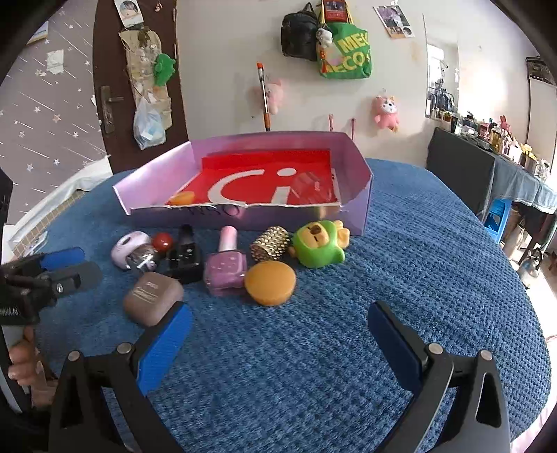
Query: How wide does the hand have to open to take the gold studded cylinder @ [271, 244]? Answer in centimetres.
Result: 2.5 centimetres
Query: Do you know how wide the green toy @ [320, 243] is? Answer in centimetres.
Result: 4.9 centimetres
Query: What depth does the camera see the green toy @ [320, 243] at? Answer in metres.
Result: 0.166 metres
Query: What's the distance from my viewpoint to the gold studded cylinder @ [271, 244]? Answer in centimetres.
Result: 18.0 centimetres
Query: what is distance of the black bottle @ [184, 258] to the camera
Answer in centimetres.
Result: 17.6 centimetres
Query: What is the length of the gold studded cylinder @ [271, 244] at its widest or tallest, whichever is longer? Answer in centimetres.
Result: 3.8 centimetres
